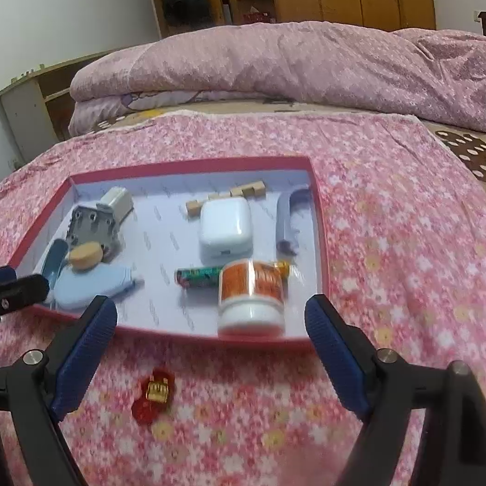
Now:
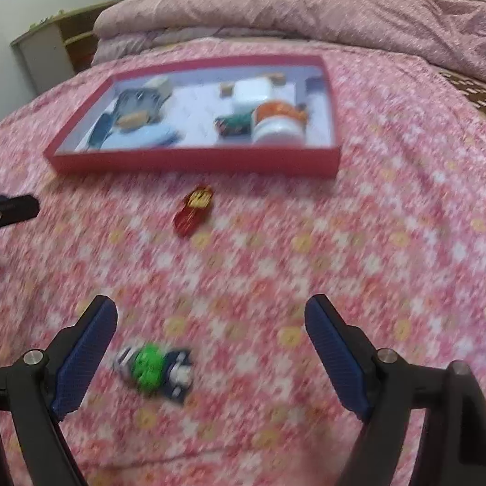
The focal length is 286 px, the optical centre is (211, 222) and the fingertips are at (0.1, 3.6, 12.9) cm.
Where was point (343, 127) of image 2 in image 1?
[334, 264]
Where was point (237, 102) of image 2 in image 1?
[205, 239]
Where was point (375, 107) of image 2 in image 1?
[374, 228]
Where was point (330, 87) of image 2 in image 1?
[319, 198]
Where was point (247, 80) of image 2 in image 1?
[217, 202]
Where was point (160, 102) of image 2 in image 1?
[117, 226]
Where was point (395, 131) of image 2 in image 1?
[398, 268]
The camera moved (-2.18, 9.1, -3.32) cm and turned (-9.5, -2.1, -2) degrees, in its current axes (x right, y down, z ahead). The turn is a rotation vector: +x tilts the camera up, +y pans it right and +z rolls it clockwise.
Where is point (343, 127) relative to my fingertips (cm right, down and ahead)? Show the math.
Same point in image 1: (334, 264)
Lens distortion: too large to triangulate
Depth by eye ≈ 23.4 cm
Right of the camera ≈ 12.2 cm
Down from the camera ≈ -8.8 cm
Offset = (right, down, depth) - fingertips = (12.2, -8.8, 23.4) - (0.1, 3.6, 12.9) = (12.1, -12.4, 10.5) cm
Is that point where the fingertips would close? no
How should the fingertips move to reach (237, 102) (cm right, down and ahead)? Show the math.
Same point in image 1: (205, 239)
Lens distortion: too large to triangulate
Depth by eye ≈ 25.3 cm
Right of the camera ≈ 2.4 cm
Down from the camera ≈ -11.4 cm
Offset = (right, down, depth) - fingertips = (2.4, -11.4, 25.3) - (0.1, 3.6, 12.9) = (2.3, -15.0, 12.4) cm
Is that point where the fingertips would close? no
